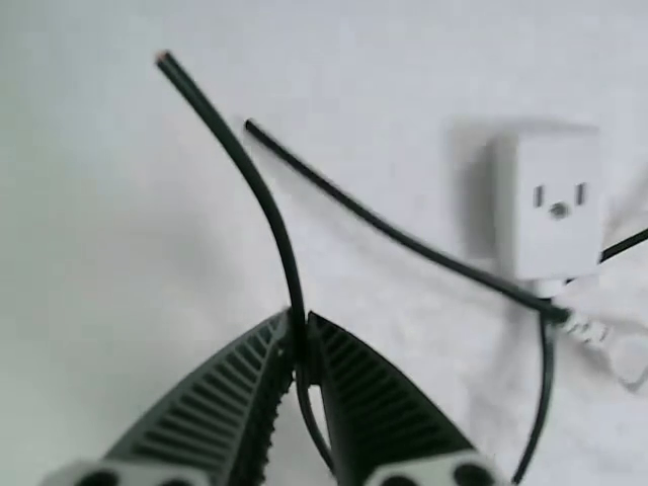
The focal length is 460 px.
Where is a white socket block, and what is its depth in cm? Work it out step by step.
Pixel: (548, 164)
Endpoints: (548, 125), (548, 278)
Apparent size = 278 - 125 = 153 px
Real size ≈ 5.0 cm
Depth = focal length · real size / apparent size = 460 · 5.0 / 153 = 15.0 cm
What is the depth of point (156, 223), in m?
0.168
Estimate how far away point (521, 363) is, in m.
0.175
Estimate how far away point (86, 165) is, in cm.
16.1
